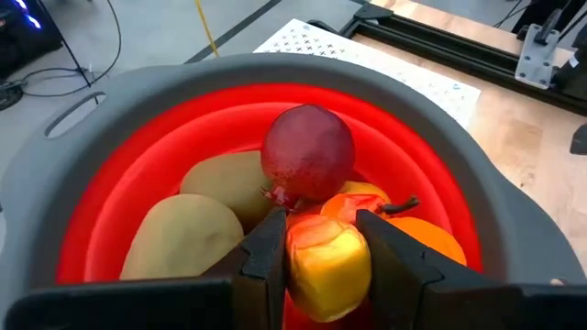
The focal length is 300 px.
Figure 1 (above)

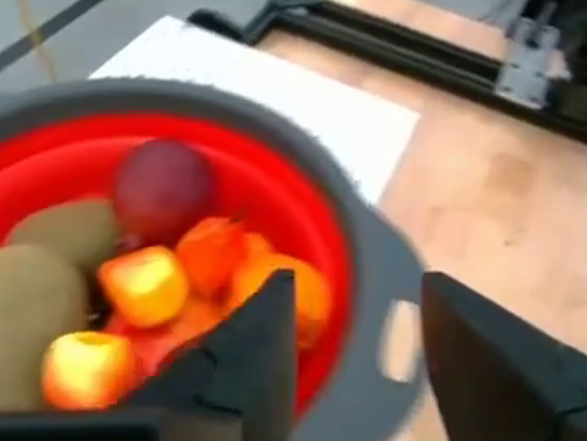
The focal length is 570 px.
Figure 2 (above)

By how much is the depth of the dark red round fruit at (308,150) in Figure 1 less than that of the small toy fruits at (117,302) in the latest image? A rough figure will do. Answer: 8 centimetres
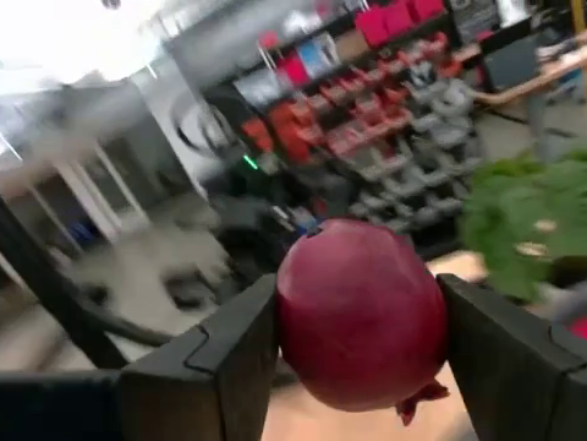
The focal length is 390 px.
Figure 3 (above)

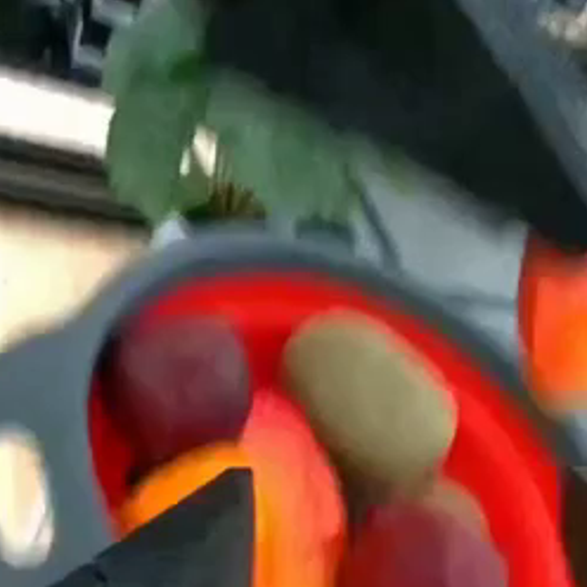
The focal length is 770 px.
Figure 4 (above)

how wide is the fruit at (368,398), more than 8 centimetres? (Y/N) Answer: N
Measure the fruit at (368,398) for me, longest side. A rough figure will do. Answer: approximately 7 centimetres
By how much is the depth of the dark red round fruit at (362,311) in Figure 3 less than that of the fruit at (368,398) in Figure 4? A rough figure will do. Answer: 18 centimetres
